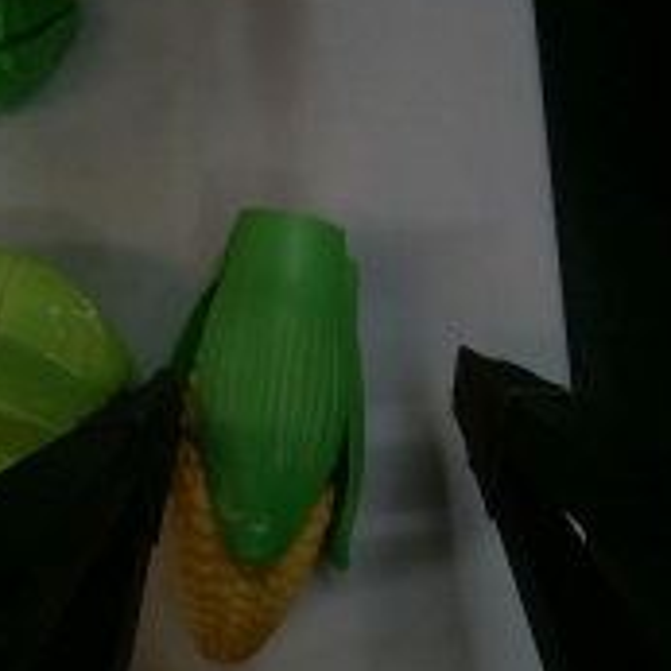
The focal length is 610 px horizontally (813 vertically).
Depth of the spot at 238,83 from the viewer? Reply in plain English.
Looks like 15.6 centimeters.
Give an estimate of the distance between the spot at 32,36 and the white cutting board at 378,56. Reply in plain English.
8.6 centimeters or so.
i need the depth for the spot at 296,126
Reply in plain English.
It's 15.6 centimeters away.
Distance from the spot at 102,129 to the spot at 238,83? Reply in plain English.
Close to 3.6 centimeters.
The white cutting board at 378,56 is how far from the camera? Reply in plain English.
16.0 centimeters or so.
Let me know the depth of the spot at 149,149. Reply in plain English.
Roughly 15.2 centimeters.
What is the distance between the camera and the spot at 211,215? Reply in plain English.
Maybe 15.1 centimeters.
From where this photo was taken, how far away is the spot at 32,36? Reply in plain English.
I'd estimate 13.7 centimeters.
